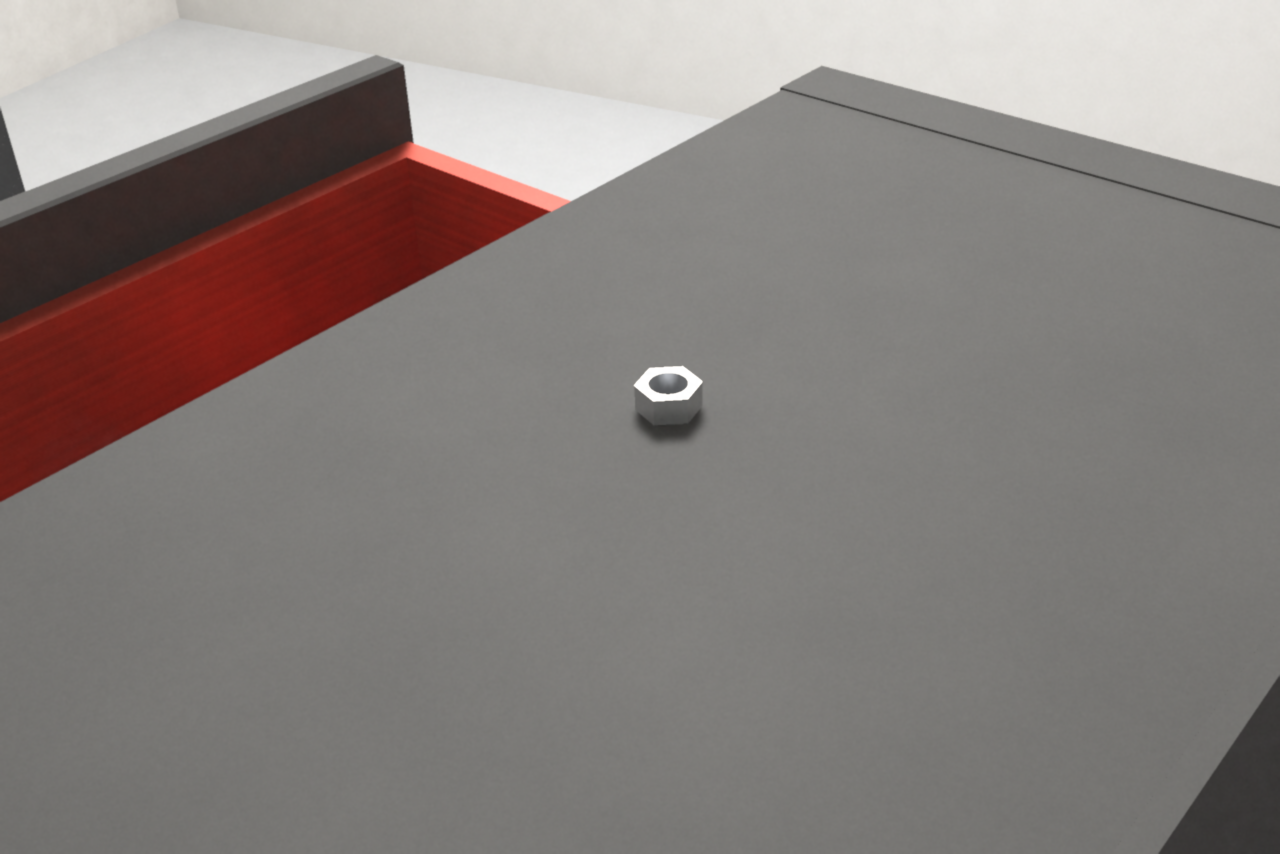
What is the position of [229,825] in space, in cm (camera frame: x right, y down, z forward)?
(-4.8, 4.7, 17.2)

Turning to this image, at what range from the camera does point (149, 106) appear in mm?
3714

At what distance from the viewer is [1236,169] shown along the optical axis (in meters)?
3.00

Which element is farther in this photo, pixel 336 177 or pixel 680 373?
pixel 336 177

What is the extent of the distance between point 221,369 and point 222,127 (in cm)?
6.6

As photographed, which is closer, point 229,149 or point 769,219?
point 769,219

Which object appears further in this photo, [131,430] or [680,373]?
[131,430]

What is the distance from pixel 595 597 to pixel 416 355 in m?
0.07

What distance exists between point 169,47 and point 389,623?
420.9 cm

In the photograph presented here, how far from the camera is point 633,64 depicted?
11.740 feet

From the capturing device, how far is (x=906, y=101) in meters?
0.34

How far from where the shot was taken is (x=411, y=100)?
369.6cm

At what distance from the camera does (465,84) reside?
3.77 meters

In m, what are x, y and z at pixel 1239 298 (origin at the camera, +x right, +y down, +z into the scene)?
(0.109, -0.023, 0.264)

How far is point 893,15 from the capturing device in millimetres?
3186

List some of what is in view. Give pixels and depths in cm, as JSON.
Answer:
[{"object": "nut", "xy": [668, 396], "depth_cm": 23.4}]

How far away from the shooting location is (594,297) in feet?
0.89

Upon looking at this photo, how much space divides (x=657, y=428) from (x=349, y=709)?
0.239 feet
